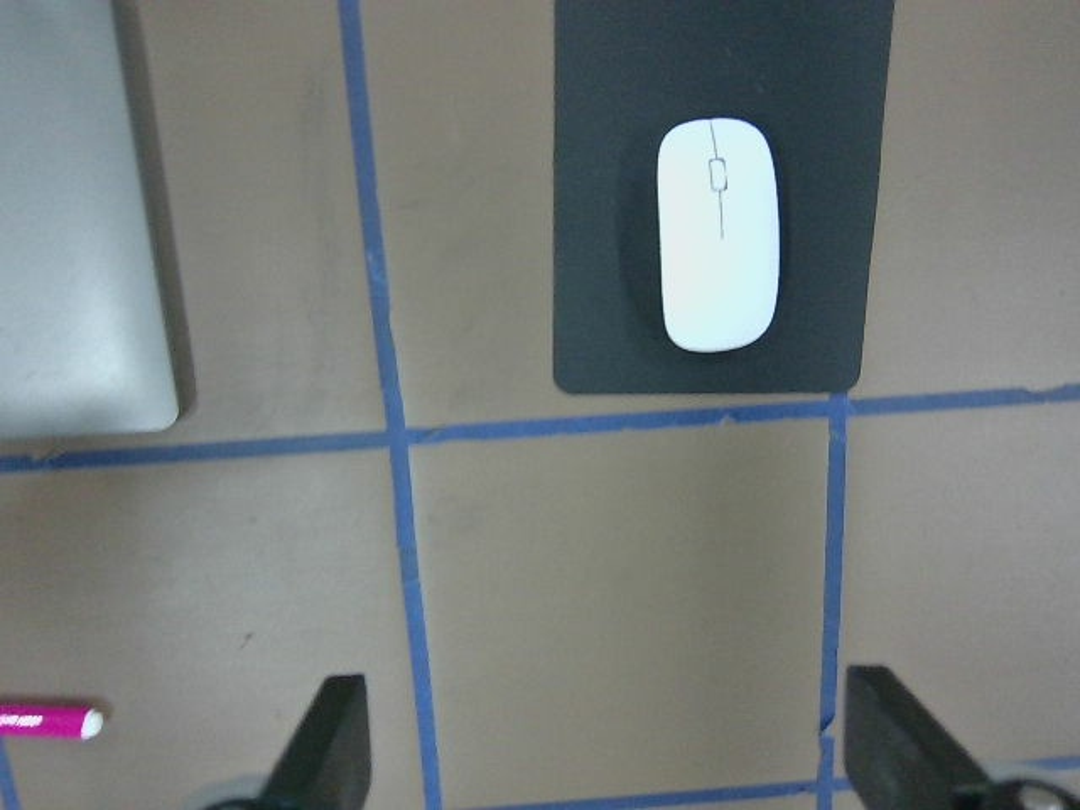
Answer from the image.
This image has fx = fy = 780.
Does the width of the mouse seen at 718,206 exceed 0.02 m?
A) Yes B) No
A
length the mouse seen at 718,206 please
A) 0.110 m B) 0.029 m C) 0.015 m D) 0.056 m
A
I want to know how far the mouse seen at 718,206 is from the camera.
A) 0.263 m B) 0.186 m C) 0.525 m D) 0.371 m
D
